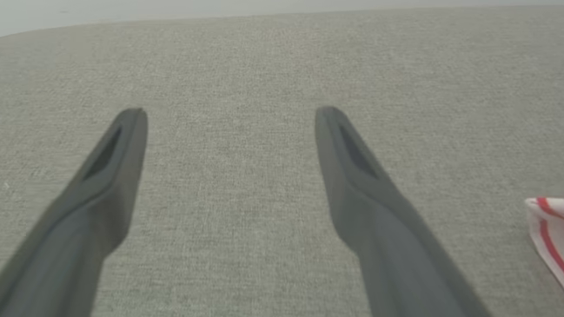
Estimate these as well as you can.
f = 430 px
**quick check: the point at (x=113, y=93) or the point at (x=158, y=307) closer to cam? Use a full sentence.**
For the point at (x=113, y=93) versus the point at (x=158, y=307), closer to the camera is the point at (x=158, y=307).

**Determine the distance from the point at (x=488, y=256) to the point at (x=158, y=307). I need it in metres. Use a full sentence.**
In the real scene, the point at (x=488, y=256) and the point at (x=158, y=307) are separated by 0.154 m, point to point.

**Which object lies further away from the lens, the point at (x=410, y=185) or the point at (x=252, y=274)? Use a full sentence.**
Between the point at (x=410, y=185) and the point at (x=252, y=274), the object deeper in the scene is the point at (x=410, y=185).

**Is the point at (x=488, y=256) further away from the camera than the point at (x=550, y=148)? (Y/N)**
N

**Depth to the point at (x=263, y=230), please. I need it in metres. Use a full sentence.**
The point at (x=263, y=230) lies at roughly 0.225 m from the camera.

